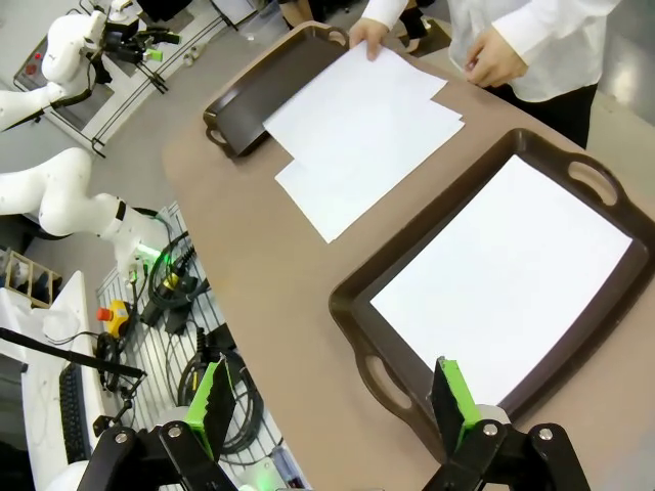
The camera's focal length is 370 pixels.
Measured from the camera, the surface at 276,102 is 80 cm away.
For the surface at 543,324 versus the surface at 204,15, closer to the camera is the surface at 543,324.
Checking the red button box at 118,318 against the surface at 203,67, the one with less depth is the red button box at 118,318.
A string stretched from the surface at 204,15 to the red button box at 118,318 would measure 372 cm.
